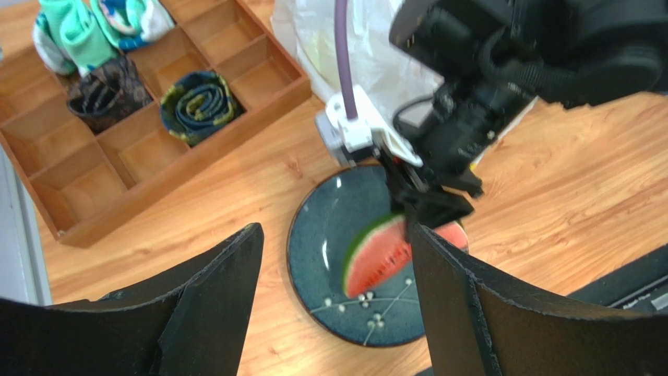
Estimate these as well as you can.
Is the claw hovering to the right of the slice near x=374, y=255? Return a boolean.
false
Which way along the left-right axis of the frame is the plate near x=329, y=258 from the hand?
left
